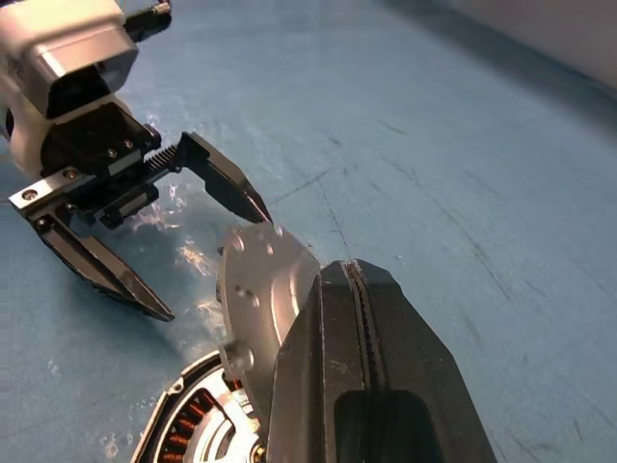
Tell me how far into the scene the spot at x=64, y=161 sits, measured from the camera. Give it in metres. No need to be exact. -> Relative to the camera, the spot at x=64, y=161 sits at a depth of 0.18 metres.
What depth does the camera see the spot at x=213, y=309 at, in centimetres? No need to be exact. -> Seen from the camera, the spot at x=213, y=309 lies at a depth of 21 centimetres.
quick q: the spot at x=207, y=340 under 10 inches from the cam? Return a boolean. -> True
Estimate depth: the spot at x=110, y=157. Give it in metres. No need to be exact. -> The spot at x=110, y=157 sits 0.18 metres from the camera.
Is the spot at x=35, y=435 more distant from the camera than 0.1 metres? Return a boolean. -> True
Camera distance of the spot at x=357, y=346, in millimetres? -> The distance from the camera to the spot at x=357, y=346 is 67 millimetres.
